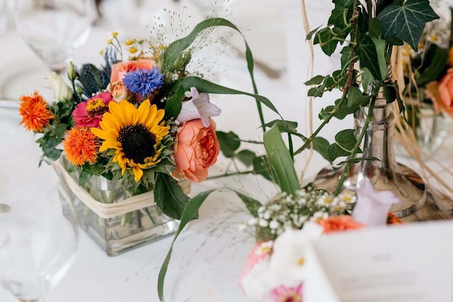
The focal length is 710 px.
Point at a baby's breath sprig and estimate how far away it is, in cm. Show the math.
Position in the image: (297, 211)
Edge pixels: (249, 225), (353, 195)
Span in pixels = √((353 - 249)² + (225 - 195)²) = 108 px
Actual span ≈ 8.6 cm
Depth = focal length × actual span / span in pixels = 710 × 8.6 / 108 = 56.5 cm
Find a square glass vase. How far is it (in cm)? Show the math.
Position in the image: (122, 222)
Edge pixels: (54, 165), (169, 235)
Span in pixels = √((169 - 54)² + (235 - 165)²) = 135 px
Actual span ≈ 13.7 cm
Depth = focal length × actual span / span in pixels = 710 × 13.7 / 135 = 72.1 cm
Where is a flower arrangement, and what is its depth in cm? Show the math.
Position in the image: (137, 115)
Edge pixels: (37, 141), (253, 83)
Span in pixels = √((253 - 37)² + (141 - 83)²) = 224 px
Actual span ≈ 21.2 cm
Depth = focal length × actual span / span in pixels = 710 × 21.2 / 224 = 67.2 cm
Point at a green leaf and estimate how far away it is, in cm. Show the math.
Position in the image: (217, 90)
Edge pixels: (176, 80), (282, 117)
Span in pixels = √((282 - 176)² + (117 - 80)²) = 112 px
Actual span ≈ 10.7 cm
Depth = focal length × actual span / span in pixels = 710 × 10.7 / 112 = 67.8 cm
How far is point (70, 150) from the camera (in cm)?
64.5
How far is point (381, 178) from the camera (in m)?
0.688
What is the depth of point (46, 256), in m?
0.586
